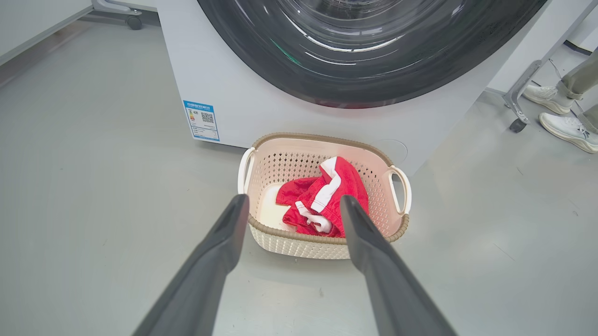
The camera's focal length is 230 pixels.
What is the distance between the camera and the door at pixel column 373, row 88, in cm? 37.1 cm.
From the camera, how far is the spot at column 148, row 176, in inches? 20.2 in.
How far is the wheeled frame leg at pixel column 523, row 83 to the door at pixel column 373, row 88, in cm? 98.6 cm.
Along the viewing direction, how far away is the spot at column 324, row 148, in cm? 48.1 cm.
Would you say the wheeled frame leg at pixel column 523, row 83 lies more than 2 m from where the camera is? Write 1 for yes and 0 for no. 0
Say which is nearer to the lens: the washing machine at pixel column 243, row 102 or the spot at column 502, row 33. The spot at column 502, row 33.
